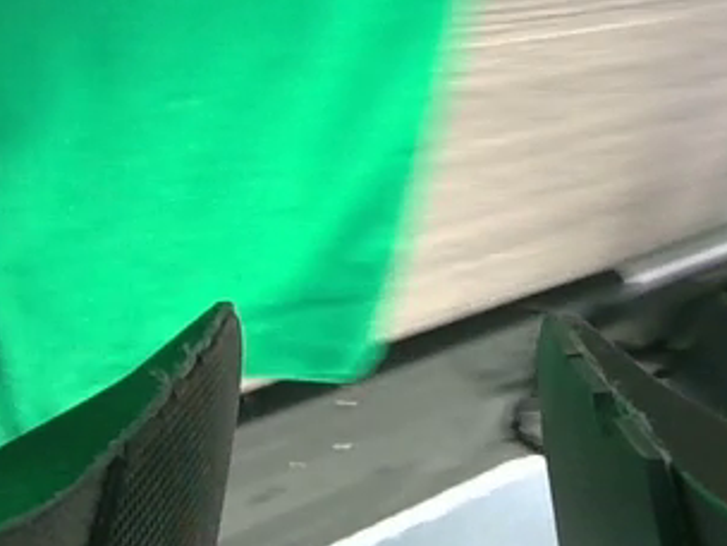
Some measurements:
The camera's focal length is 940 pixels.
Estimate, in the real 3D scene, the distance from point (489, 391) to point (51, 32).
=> It comes to 25.2 cm.
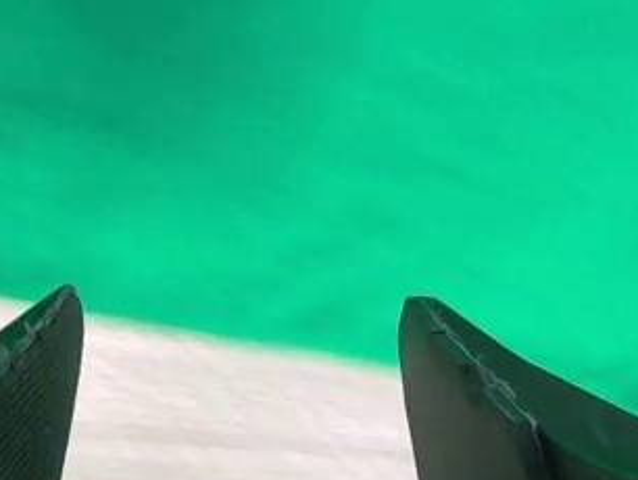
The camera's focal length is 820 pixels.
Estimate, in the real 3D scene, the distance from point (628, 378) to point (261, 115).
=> It comes to 18.4 cm.
